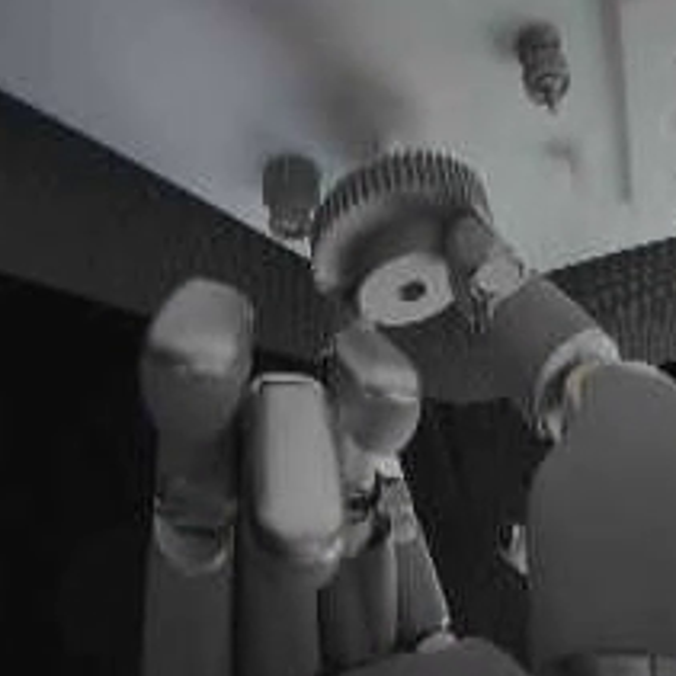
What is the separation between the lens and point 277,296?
0.926 ft

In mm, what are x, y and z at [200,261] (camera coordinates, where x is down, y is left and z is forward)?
(-34, 76, 235)

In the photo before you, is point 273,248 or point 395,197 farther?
point 273,248

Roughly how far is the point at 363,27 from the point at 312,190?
0.188ft

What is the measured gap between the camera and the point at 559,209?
0.615 ft

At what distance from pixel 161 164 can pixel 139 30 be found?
0.055 metres

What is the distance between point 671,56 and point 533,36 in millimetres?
43

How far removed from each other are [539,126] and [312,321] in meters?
0.216

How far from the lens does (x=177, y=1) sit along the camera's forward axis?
0.102 m

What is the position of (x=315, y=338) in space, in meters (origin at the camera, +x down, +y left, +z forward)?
(0.000, 0.018, 0.358)

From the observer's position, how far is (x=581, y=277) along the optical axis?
261mm

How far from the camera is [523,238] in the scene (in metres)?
0.213

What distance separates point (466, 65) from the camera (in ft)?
0.395

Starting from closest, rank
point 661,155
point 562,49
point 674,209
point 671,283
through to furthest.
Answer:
point 562,49
point 661,155
point 674,209
point 671,283

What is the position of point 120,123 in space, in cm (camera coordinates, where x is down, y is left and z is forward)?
(-5.9, 7.8, 13.9)

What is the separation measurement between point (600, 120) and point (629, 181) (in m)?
0.040

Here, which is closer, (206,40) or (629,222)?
(206,40)

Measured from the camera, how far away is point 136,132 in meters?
0.144

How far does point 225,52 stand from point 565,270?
0.231 m

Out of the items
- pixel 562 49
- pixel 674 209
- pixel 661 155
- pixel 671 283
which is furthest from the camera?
pixel 671 283

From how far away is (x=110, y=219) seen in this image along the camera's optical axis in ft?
0.629

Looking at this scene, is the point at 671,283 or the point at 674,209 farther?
the point at 671,283

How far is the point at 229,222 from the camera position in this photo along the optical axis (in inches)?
8.02
